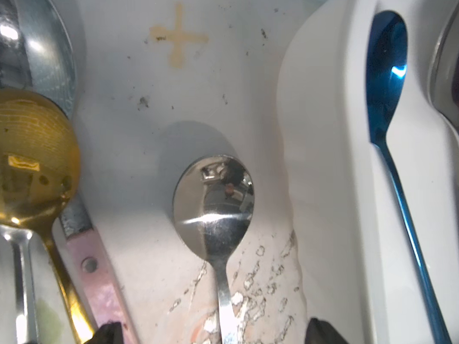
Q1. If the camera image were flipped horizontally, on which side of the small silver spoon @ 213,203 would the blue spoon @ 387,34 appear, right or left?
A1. left

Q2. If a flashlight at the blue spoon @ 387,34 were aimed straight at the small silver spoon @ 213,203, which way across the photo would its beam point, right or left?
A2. left

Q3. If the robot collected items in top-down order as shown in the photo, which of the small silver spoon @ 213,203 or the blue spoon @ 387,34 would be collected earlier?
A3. the blue spoon

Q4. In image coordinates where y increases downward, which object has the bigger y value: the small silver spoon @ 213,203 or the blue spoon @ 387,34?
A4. the small silver spoon

